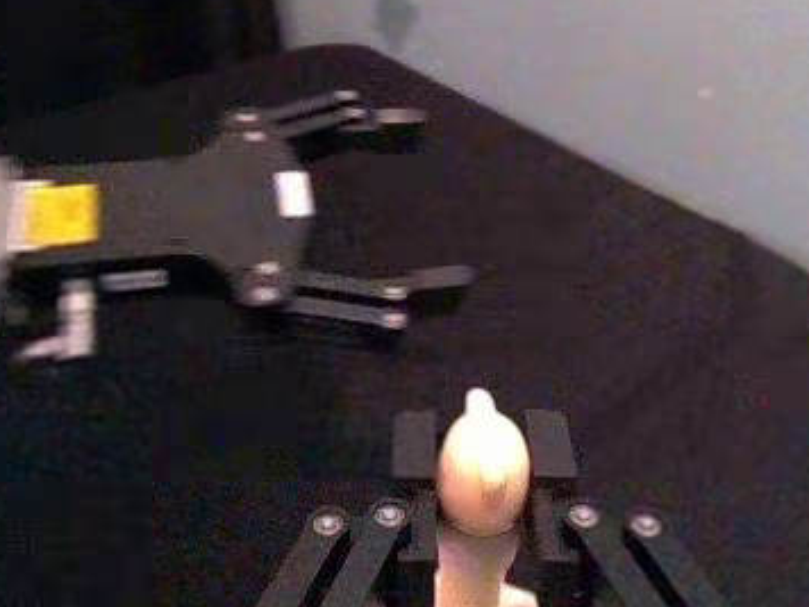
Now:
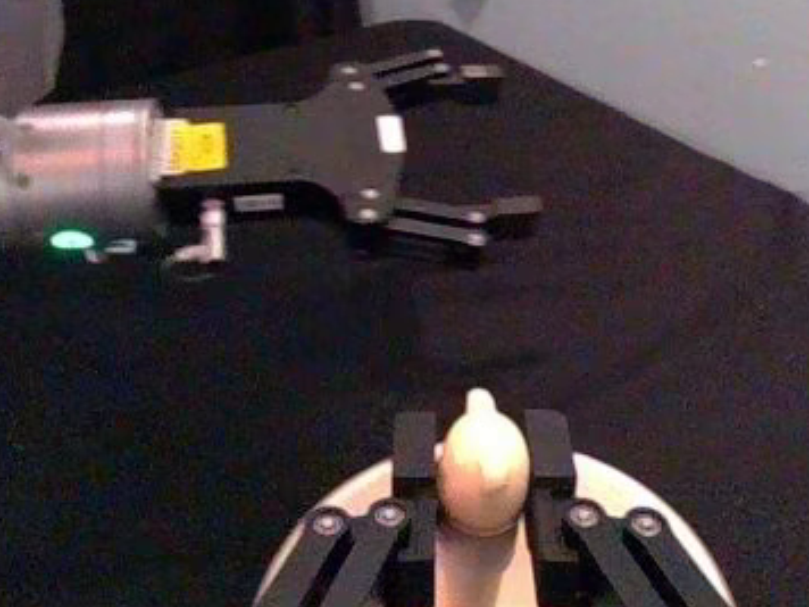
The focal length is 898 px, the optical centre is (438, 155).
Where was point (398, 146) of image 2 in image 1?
[303, 208]
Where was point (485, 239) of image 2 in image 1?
[404, 319]
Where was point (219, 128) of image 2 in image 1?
[87, 191]
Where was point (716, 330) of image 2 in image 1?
[671, 396]
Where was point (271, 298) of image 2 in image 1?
[169, 370]
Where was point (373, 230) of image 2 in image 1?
[271, 313]
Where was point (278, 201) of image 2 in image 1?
[159, 277]
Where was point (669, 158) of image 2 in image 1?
[611, 194]
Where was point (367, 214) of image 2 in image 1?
[262, 294]
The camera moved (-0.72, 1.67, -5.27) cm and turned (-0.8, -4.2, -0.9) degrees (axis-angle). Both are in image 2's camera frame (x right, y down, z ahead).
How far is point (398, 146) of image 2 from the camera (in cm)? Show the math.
Match in image 1: (303, 208)
Lens distortion: small
With the camera's turn undone = (303, 208) rotated by (0.8, 4.2, 0.9) degrees = (369, 193)
Parallax in y = 193 - 146 = 47 px
Pixels from centre = 193 - 155 = 38 px
Depth = (focal length * move down - pixels from centre * move ahead) / parallax = (898 * 1.67 - 38 * (-5.27)) / 47 = (1499.66 - (-200.26)) / 47 = 1699.92 / 47 = 36.2 cm
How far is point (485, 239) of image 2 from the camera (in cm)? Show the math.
Match in image 1: (404, 319)
Lens distortion: small
With the camera's turn undone = (404, 319) rotated by (0.8, 4.2, 0.9) degrees = (467, 306)
Parallax in y = 306 - 239 = 67 px
Pixels from centre = 306 - 155 = 151 px
Depth = (focal length * move down - pixels from centre * move ahead) / parallax = (898 * 1.67 - 151 * (-5.27)) / 67 = (1499.66 - (-795.77)) / 67 = 2295.43 / 67 = 34.3 cm
